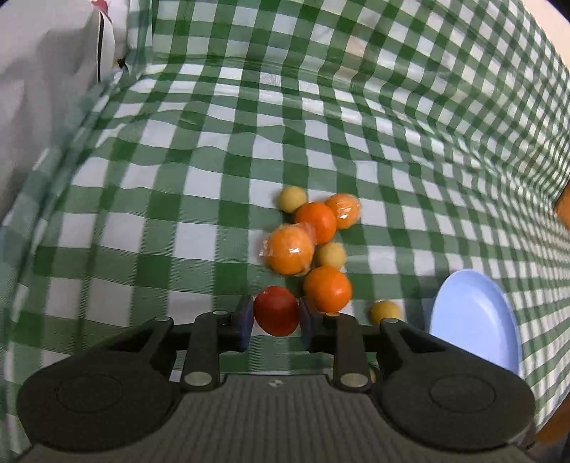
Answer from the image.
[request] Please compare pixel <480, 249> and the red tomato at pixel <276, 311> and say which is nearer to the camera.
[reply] The red tomato at pixel <276, 311>, I think.
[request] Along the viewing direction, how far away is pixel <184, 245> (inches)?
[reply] It's 8.0 inches away.
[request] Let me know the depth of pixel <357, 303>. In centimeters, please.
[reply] The camera is 22.6 centimeters from pixel <357, 303>.
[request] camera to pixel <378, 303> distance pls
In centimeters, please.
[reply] Estimated at 21.7 centimeters.
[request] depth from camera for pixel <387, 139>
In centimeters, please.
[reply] Somewhere near 36.1 centimeters.
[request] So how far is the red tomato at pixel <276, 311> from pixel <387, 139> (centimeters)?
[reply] approx 33.5 centimeters
